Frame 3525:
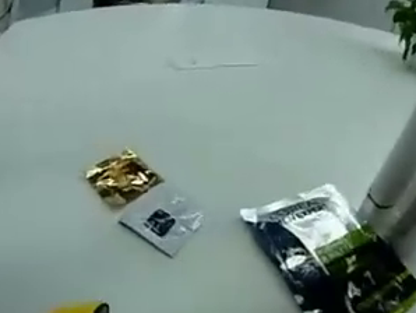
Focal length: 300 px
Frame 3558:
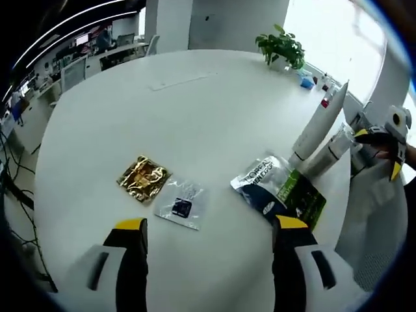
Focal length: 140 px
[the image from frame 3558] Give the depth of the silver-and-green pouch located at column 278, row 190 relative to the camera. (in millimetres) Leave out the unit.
194
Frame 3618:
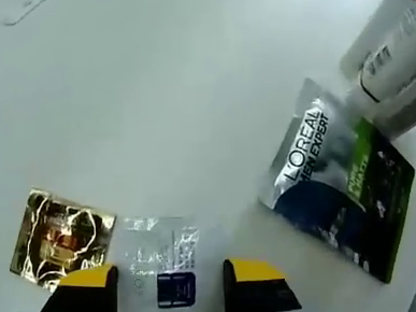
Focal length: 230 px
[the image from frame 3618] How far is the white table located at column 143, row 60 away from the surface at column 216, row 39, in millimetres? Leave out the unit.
68
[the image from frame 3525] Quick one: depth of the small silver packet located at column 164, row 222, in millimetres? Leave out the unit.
260
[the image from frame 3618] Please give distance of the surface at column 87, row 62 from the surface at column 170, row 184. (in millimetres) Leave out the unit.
124
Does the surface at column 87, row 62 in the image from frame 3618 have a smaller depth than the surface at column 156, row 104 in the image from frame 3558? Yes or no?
Yes
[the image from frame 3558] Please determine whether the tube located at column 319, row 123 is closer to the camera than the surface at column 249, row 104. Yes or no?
Yes
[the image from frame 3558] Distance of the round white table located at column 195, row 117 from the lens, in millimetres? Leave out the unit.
282
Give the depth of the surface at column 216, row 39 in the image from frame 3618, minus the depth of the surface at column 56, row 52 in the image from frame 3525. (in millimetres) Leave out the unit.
-379
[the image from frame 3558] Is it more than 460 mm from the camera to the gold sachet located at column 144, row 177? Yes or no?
No
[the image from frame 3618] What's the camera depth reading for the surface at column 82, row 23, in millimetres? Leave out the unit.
175
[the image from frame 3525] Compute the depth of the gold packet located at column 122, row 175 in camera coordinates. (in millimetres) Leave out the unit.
300
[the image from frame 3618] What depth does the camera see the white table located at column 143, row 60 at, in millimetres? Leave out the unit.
165
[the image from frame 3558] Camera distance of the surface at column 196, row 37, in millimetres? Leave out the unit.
2458
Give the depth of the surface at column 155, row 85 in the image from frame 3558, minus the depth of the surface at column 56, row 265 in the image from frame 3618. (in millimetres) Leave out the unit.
265
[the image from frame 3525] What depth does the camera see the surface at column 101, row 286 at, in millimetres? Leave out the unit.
206
